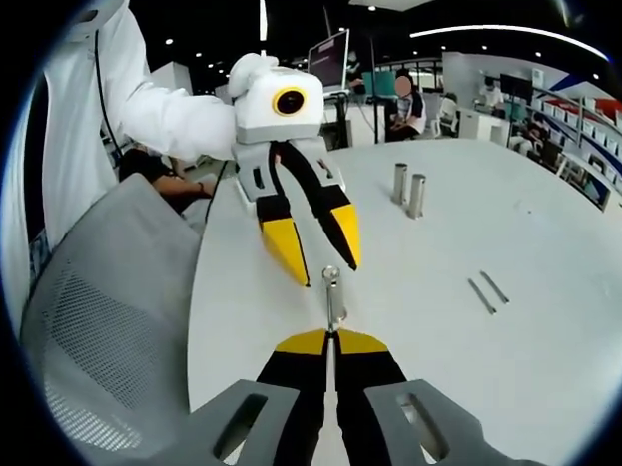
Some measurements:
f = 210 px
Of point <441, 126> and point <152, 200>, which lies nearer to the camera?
That would be point <152, 200>.
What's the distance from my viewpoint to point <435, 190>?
Looks like 34.5 cm.
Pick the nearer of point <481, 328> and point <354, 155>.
Point <481, 328> sits closer.
